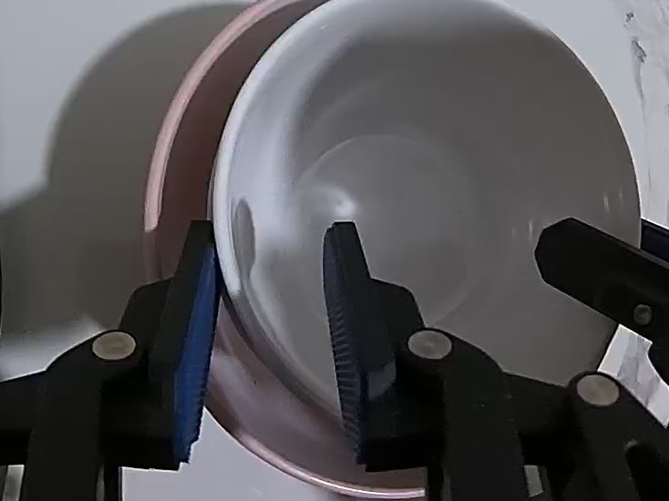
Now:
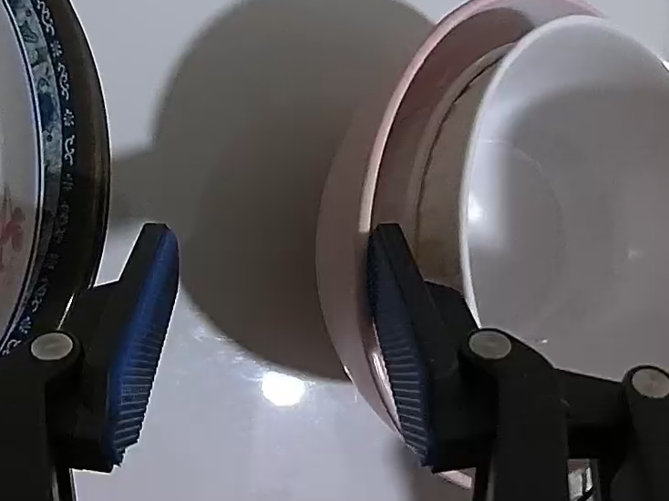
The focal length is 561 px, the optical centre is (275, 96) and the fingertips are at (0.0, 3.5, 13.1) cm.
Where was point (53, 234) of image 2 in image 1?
out of view
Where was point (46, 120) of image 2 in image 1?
out of view
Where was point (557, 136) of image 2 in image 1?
[418, 114]
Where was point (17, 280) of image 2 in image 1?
out of view
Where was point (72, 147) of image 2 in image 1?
out of view
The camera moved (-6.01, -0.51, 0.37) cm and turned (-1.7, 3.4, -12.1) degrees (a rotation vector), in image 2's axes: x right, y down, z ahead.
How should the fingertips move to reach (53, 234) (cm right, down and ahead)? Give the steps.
In image 1: out of view, so can't triangulate
Depth ≈ 14.2 cm
Right of the camera ≈ -6.1 cm
Down from the camera ≈ 3.8 cm
Offset = (right, down, depth) − fingertips = (-6.1, 3.8, 14.2) − (0.0, 3.5, 13.1) = (-6.1, 0.3, 1.1) cm
Between the fingers? no
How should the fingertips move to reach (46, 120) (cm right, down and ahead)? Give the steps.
In image 1: out of view, so can't triangulate
Depth ≈ 15.0 cm
Right of the camera ≈ -6.5 cm
Down from the camera ≈ 0.7 cm
Offset = (right, down, depth) − fingertips = (-6.5, 0.7, 15.0) − (0.0, 3.5, 13.1) = (-6.5, -2.8, 1.9) cm
Between the fingers? no
